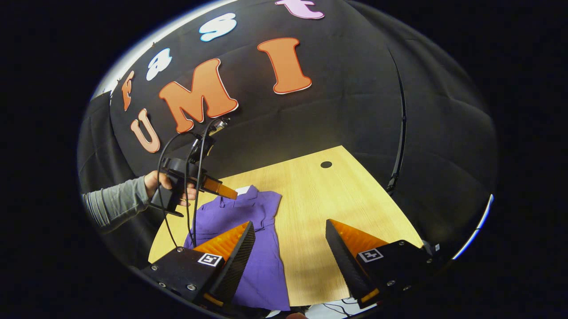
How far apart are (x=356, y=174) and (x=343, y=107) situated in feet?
1.12

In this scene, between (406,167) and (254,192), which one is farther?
(406,167)

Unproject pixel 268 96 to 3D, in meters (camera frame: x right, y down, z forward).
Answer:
(-0.068, -0.306, 0.505)

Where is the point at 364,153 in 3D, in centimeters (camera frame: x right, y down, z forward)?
(45.8, -7.3, 73.3)

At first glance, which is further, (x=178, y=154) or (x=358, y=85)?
(x=178, y=154)

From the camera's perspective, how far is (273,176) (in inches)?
26.83

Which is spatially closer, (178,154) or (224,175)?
(178,154)

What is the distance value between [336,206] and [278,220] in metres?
0.19

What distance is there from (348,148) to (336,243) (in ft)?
2.40

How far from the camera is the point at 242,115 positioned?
54.9cm

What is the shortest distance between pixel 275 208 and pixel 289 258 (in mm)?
205

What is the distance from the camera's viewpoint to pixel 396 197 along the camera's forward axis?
805 millimetres

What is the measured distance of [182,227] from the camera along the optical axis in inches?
18.34

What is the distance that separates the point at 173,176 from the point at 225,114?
0.40 metres

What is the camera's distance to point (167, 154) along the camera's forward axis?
613mm

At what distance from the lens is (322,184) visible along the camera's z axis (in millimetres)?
536

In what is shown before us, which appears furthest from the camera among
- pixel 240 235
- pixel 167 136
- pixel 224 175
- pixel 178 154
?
pixel 224 175

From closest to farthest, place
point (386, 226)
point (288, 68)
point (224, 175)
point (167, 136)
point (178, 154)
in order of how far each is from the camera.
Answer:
point (386, 226)
point (288, 68)
point (167, 136)
point (178, 154)
point (224, 175)

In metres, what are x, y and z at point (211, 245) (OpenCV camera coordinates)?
(-0.061, 0.077, 0.089)

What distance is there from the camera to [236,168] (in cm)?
77.1

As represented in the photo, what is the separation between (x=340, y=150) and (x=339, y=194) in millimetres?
351

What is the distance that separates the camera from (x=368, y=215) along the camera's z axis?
1.115 ft

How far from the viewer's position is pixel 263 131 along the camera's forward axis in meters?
0.62
